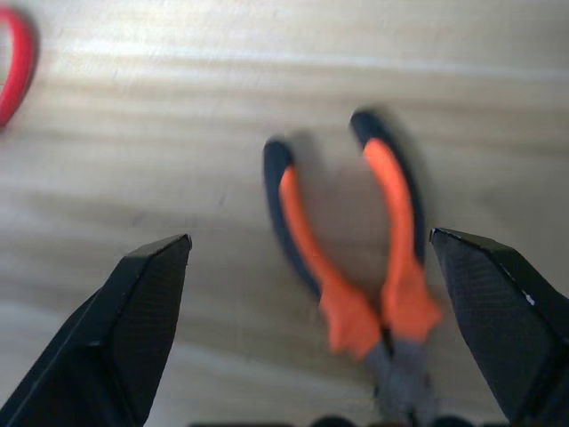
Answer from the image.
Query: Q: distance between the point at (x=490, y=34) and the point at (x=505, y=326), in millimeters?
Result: 138 mm
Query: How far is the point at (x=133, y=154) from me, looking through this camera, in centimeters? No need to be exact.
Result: 18 cm
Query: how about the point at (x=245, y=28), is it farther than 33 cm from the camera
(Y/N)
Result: N
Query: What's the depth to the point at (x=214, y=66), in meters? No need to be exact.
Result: 0.17 m
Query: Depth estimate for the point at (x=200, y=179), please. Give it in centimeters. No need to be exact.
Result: 17 cm
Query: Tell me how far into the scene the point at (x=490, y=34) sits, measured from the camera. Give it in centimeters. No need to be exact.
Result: 15 cm
